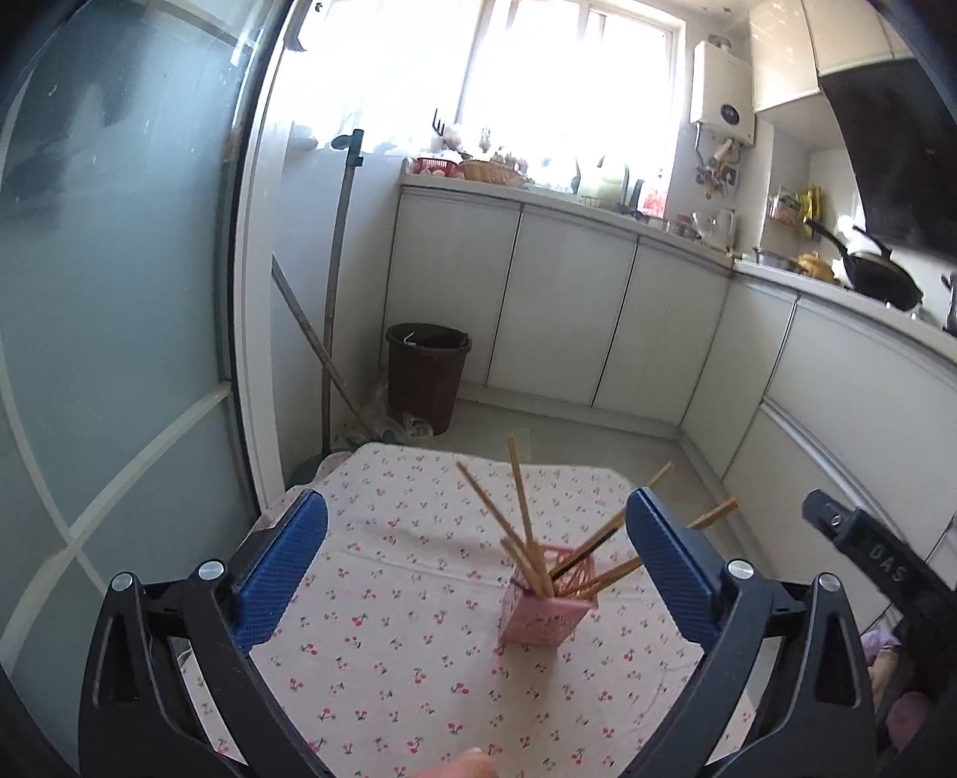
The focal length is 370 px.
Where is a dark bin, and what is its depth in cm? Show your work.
Position in the image: (426, 355)
Opposite edges: (388, 365), (458, 385)
Span in the image = sqrt((458 - 388)**2 + (385 - 365)**2) = 73 px
True span ~ 21.4 cm
Distance from the camera = focal length * true span / span in the image = 370 * 21.4 / 73 = 108.5 cm
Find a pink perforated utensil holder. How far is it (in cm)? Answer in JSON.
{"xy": [533, 619], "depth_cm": 30.5}
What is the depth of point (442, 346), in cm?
120.6
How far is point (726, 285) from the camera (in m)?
1.09
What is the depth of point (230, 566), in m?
0.07
